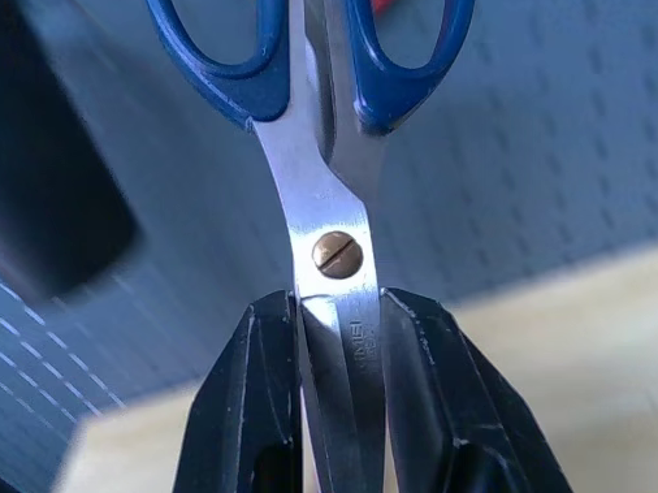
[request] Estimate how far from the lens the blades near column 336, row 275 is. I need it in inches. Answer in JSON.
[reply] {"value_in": 3.9}
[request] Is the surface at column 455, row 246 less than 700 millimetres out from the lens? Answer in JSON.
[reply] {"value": true}
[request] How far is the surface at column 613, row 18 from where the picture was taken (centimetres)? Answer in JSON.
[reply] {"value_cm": 24.3}
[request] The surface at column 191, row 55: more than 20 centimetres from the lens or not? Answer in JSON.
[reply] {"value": false}
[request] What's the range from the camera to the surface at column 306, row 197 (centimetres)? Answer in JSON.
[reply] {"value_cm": 10.0}
